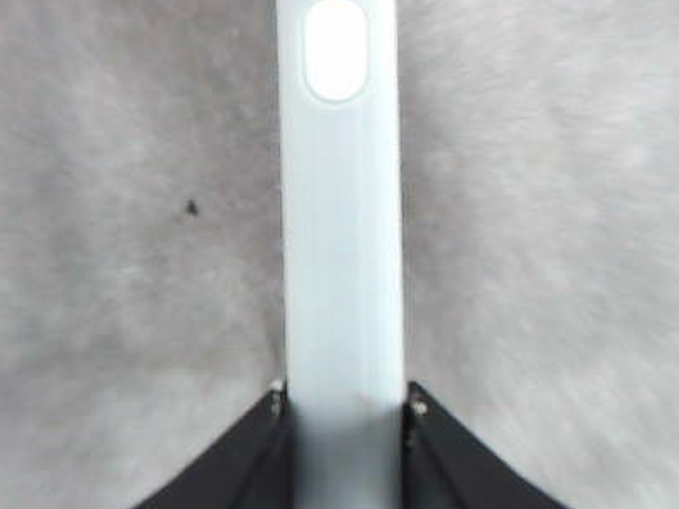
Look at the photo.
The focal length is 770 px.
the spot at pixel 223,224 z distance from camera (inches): 8
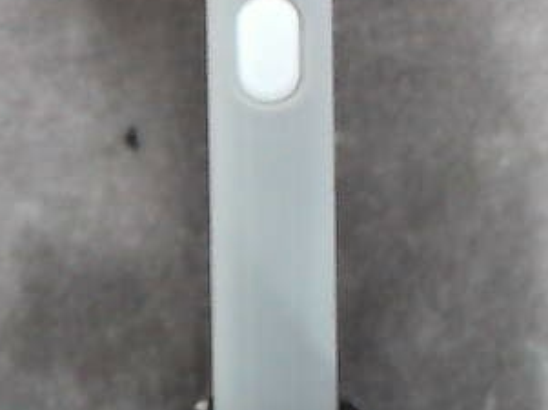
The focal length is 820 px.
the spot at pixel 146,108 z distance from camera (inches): 6
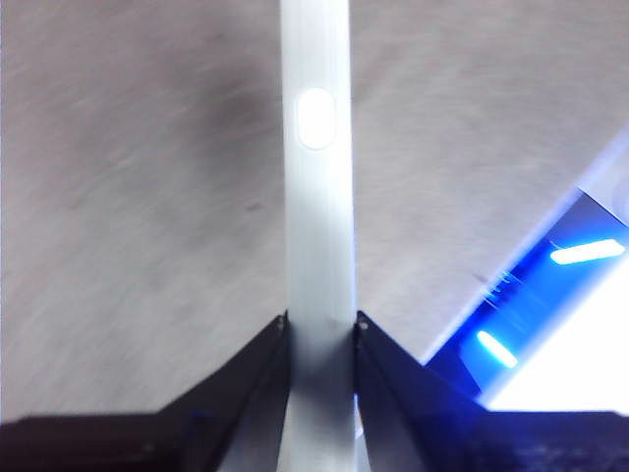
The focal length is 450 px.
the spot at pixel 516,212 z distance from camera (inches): 11
